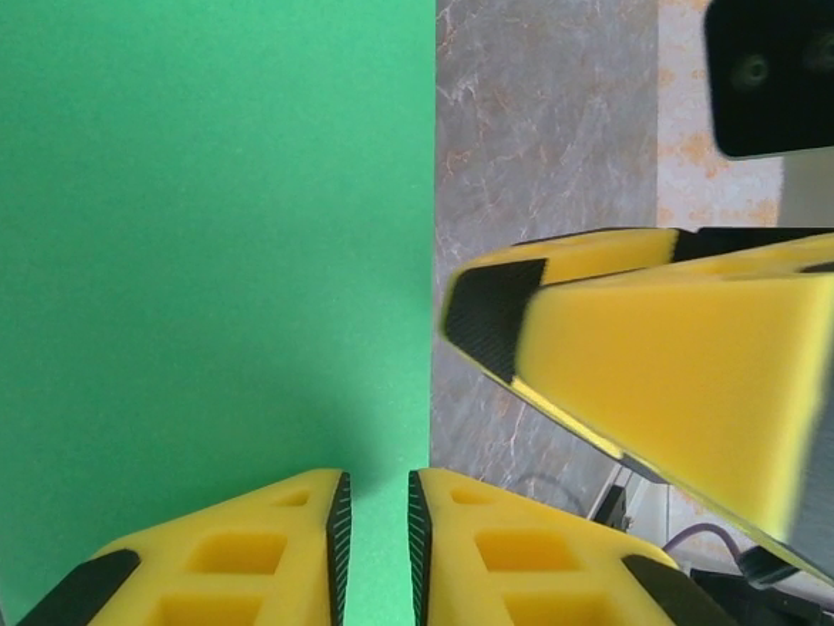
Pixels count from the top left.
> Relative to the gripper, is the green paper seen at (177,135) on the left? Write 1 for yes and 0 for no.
1
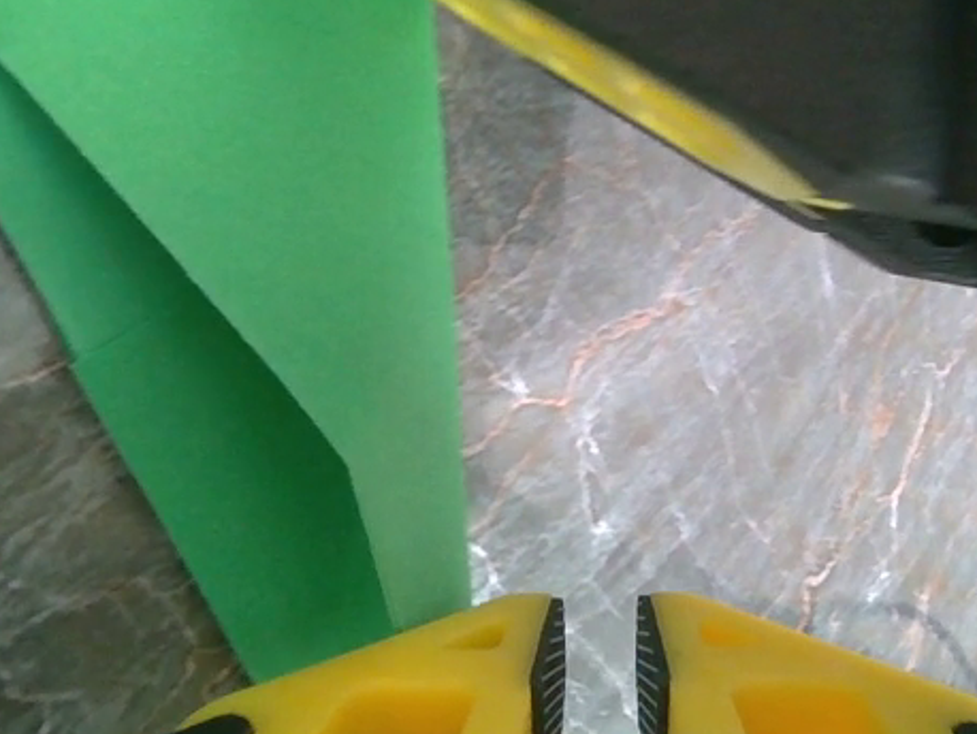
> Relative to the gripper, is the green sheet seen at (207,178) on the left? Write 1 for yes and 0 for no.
1
